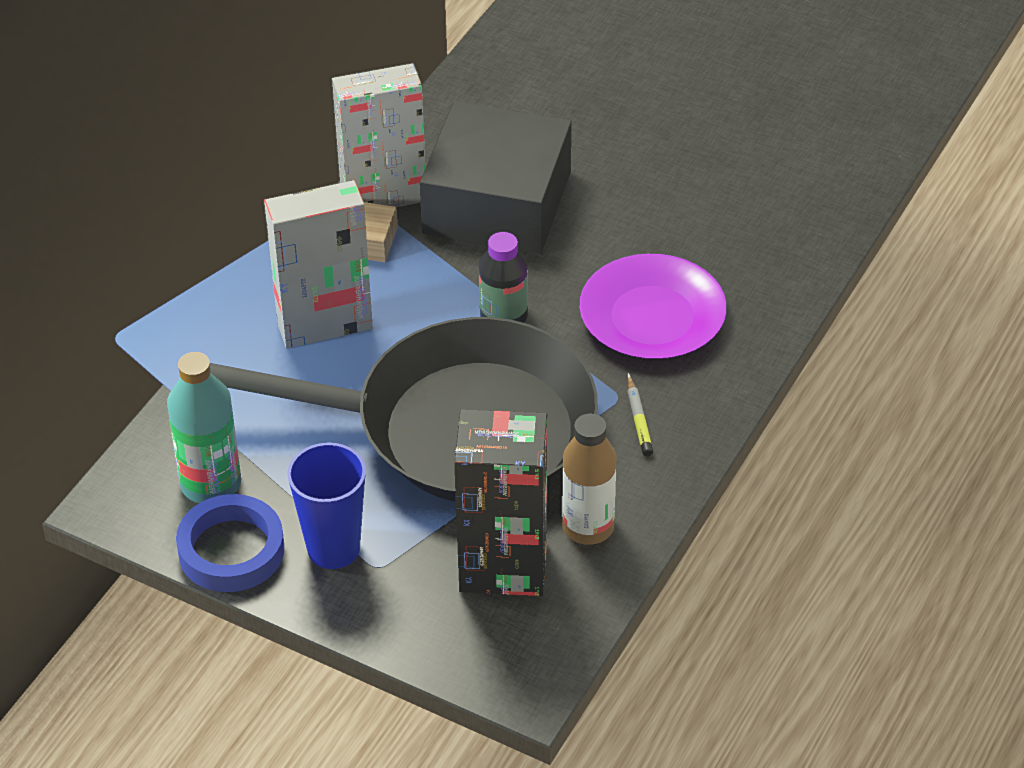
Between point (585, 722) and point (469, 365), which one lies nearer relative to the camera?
point (469, 365)

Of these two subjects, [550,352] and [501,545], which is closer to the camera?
[501,545]

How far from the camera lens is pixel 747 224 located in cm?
283.2

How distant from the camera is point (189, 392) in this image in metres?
2.47

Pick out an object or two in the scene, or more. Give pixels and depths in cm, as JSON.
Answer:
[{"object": "bottle", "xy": [589, 482], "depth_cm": 245.7}, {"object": "plate", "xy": [653, 305], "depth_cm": 274.2}]

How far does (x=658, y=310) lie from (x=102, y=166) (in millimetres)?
758

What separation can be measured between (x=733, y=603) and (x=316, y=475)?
1.12 metres

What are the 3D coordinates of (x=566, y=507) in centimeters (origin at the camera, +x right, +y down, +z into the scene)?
(5.3, 12.0, 250.3)

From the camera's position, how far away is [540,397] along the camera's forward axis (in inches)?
104.40

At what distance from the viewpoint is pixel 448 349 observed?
2.68 m

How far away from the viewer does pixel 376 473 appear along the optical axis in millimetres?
2589

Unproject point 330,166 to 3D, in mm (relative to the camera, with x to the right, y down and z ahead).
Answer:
(-258, -309, 3658)

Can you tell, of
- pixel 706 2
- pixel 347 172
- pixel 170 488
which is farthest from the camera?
pixel 706 2

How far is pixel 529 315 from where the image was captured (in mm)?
2739

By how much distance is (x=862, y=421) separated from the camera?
3699mm

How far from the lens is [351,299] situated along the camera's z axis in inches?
105.67

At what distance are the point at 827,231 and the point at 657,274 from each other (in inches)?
8.04

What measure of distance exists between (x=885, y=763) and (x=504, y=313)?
0.95 m
